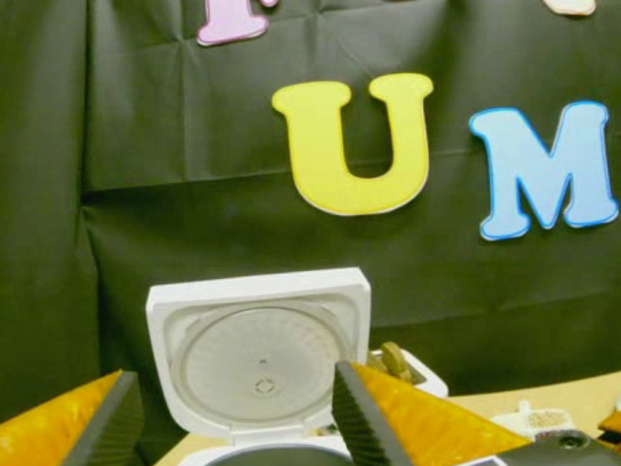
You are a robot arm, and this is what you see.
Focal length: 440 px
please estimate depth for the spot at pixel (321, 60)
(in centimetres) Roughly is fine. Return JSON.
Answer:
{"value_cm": 93}
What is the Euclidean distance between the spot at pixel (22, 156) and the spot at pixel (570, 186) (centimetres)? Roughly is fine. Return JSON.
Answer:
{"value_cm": 129}
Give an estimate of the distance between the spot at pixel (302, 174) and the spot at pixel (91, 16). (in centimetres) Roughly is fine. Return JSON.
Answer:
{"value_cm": 86}
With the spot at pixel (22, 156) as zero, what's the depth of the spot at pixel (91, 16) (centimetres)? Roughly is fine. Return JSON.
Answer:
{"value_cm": 21}
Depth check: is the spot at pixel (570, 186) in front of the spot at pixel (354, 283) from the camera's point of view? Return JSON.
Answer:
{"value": false}
